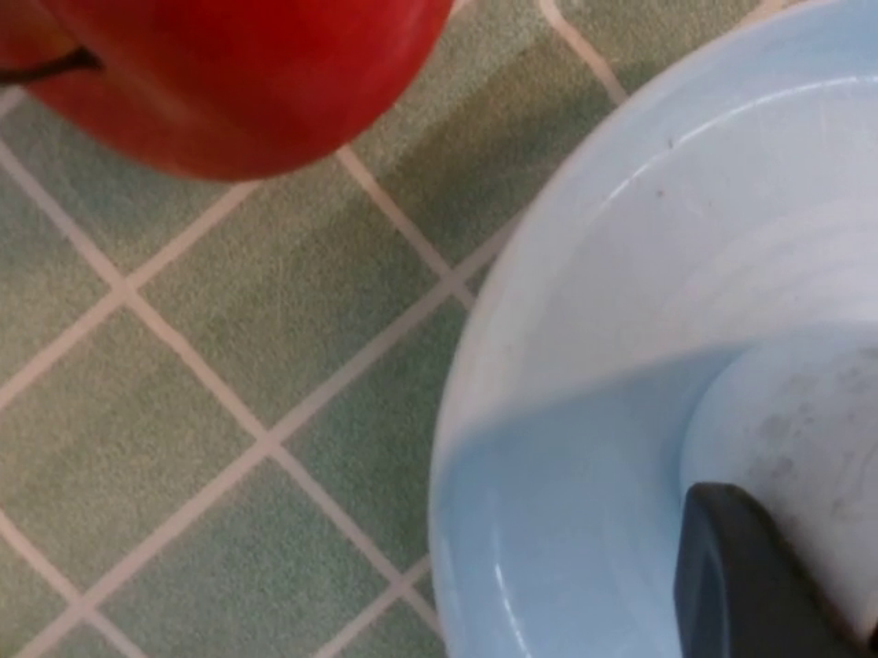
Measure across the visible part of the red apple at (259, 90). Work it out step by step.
Physical size ≈ 5.6 cm
Edge pixels: (26, 90), (404, 90)
Apparent size = 404 − 26 = 378 px
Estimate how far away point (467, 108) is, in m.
0.161
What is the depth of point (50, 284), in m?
0.156
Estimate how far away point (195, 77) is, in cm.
10.7
